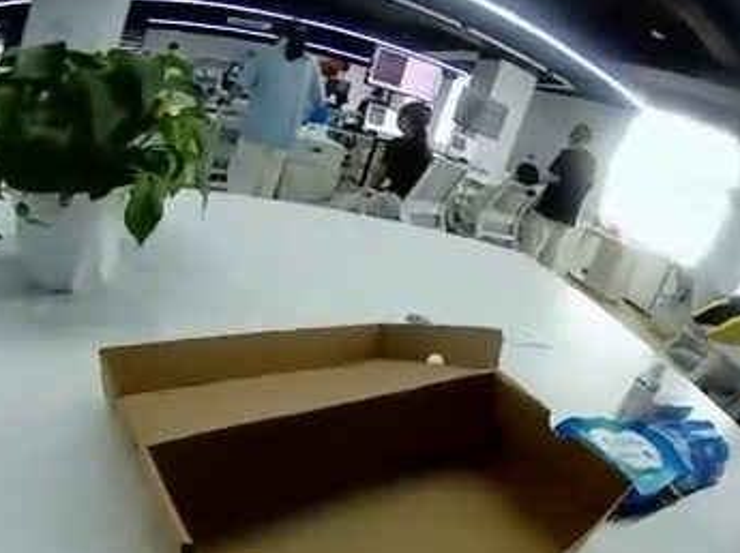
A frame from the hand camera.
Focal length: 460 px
**Given point (78, 185) and point (558, 71), return the one farther from the camera.**
The farther one is point (558, 71).

**Tell me the distance from the viewpoint to point (52, 232). Use centimeters.**
Depth: 40.5 centimeters.

**What's the camera depth reading for point (284, 361), in centimeters?**
About 41.0 centimeters.

